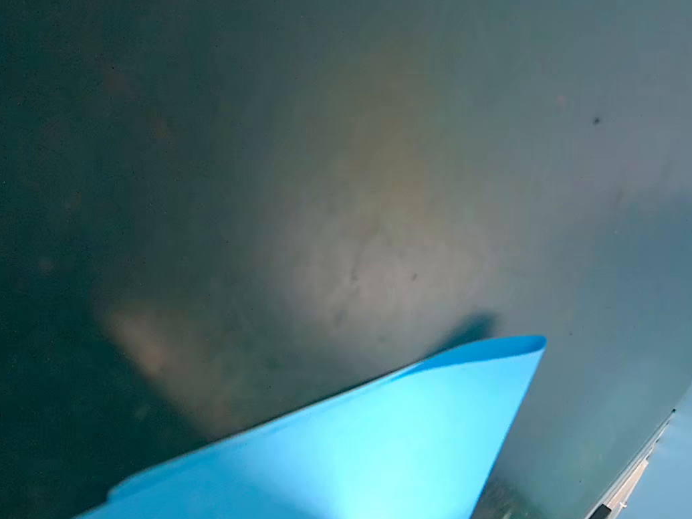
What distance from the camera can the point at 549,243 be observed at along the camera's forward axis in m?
0.104

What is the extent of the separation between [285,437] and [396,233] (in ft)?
0.106

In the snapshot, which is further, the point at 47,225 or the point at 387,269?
the point at 387,269

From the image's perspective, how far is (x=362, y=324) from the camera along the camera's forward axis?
67mm

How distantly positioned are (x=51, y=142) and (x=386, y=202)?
0.039 meters

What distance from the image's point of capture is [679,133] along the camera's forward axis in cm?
13.6

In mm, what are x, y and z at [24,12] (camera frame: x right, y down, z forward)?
(-21, -15, 30)

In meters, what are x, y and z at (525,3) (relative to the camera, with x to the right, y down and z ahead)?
(0.024, -0.032, 0.066)

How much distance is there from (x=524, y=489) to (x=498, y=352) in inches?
4.71

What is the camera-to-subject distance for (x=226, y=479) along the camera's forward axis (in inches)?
2.32

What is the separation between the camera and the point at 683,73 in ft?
0.387

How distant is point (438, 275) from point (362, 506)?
0.154ft

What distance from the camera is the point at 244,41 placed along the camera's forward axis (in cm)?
4.1

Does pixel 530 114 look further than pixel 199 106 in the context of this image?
Yes

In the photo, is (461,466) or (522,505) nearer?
(461,466)

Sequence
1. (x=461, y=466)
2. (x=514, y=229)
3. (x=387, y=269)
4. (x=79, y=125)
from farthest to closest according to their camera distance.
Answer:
(x=461, y=466) > (x=514, y=229) > (x=387, y=269) > (x=79, y=125)

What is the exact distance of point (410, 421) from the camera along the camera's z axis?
8.6 cm

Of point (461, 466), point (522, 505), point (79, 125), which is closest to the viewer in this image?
point (79, 125)

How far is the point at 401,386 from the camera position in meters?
0.079

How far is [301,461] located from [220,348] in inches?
1.12

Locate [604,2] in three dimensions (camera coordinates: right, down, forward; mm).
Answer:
(42, -39, 80)

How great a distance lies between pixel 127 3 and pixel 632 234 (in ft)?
0.502

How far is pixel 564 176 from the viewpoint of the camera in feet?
0.311
